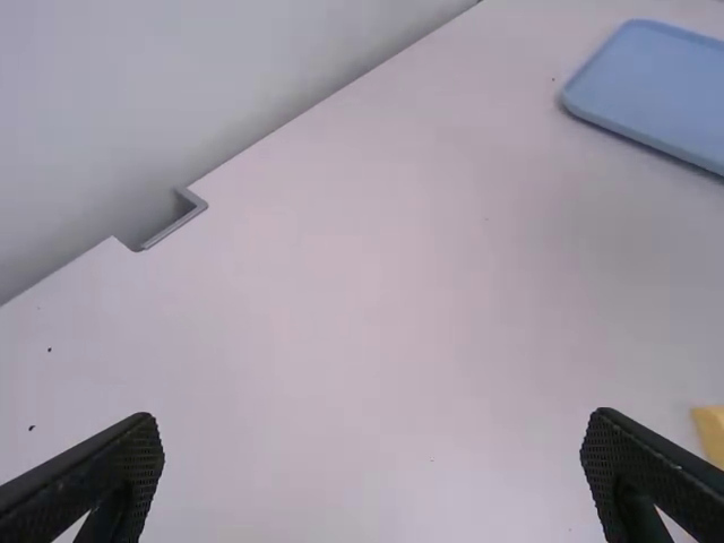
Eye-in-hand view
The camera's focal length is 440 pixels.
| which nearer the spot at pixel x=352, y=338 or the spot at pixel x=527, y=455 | the spot at pixel x=527, y=455 |
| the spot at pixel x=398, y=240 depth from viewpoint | 33.9 centimetres |
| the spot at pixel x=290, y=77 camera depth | 42.1 centimetres |
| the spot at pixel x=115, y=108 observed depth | 30.5 centimetres |
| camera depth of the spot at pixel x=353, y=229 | 34.3 centimetres |
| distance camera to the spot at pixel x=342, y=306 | 30.0 centimetres |
